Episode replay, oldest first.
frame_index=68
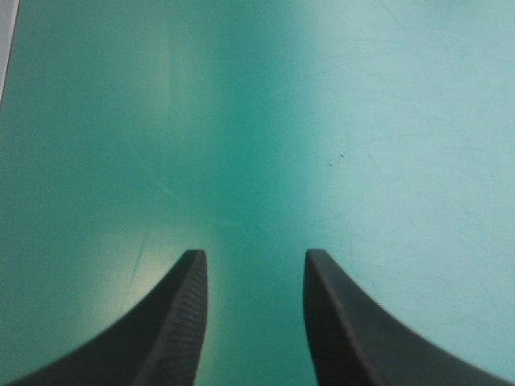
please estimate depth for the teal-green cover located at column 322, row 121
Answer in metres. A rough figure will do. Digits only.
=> 0.38
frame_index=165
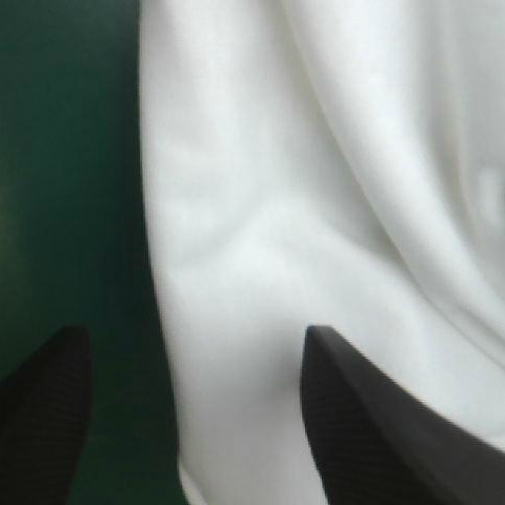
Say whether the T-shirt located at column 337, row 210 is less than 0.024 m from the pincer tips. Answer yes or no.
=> No
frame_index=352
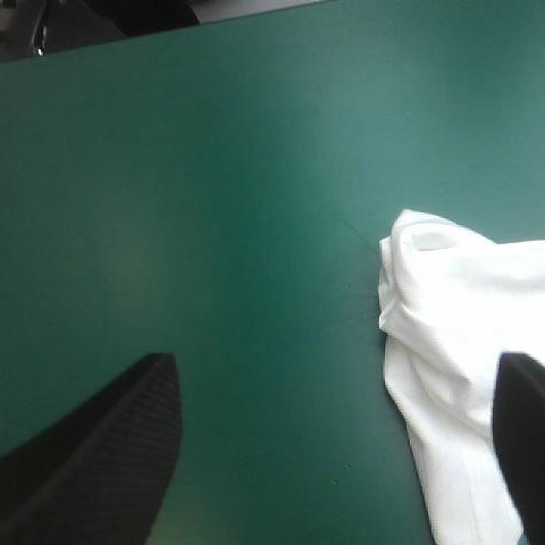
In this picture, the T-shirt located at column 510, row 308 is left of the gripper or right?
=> right
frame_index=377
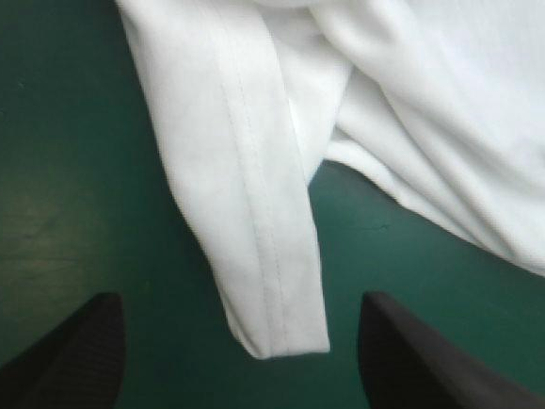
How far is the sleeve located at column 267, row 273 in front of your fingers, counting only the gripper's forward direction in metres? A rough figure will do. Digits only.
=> 0.05
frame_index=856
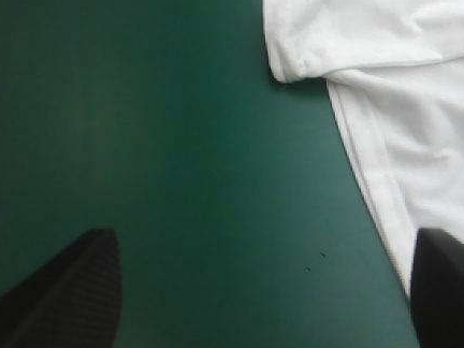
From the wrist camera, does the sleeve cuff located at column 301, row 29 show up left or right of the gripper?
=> right
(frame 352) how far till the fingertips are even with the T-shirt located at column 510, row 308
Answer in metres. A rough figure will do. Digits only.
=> 0.27
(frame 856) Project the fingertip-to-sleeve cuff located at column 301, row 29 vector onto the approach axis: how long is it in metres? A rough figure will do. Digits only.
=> 0.32
